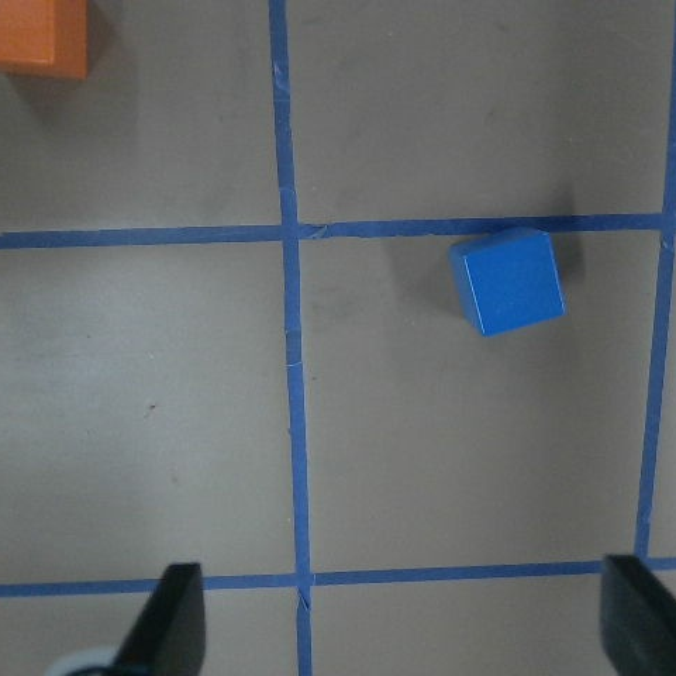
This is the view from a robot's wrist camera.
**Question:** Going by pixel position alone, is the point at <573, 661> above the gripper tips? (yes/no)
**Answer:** No.

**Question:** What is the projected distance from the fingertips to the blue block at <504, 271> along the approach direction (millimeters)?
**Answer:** 214 mm.

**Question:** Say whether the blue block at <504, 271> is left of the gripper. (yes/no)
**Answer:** no

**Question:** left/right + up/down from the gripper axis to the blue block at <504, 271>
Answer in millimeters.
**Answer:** Right by 74 mm and up by 72 mm.

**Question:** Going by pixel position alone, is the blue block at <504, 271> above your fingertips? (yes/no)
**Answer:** Yes.

